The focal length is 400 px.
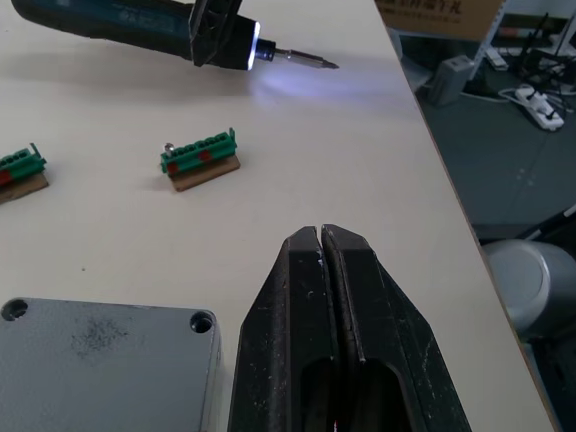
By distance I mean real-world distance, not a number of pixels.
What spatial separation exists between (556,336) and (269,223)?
283 millimetres

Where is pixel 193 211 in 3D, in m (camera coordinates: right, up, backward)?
(-0.054, 0.003, -0.226)

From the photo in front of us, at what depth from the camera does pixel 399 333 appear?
2.47 inches

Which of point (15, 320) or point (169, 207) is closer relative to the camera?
point (15, 320)

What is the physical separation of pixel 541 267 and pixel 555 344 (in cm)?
6.6

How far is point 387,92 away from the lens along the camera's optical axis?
1.029 feet

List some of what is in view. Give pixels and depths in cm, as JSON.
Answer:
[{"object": "lid", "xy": [93, 352], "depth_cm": 12.2}]

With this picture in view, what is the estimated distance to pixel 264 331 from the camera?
0.064 meters

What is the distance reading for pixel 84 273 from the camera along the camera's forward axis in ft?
0.644

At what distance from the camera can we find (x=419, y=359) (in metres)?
0.060

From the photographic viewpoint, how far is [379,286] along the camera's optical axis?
0.070 metres

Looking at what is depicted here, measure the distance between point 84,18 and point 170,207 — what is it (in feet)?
0.487

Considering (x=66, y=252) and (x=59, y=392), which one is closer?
(x=59, y=392)

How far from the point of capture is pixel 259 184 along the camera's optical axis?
0.243 metres

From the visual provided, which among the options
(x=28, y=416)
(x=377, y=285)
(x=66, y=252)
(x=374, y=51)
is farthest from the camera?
(x=374, y=51)

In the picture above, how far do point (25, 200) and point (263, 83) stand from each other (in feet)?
0.596

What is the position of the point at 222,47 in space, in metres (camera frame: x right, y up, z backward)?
(-0.045, 0.116, -0.267)

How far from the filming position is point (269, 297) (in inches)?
2.79
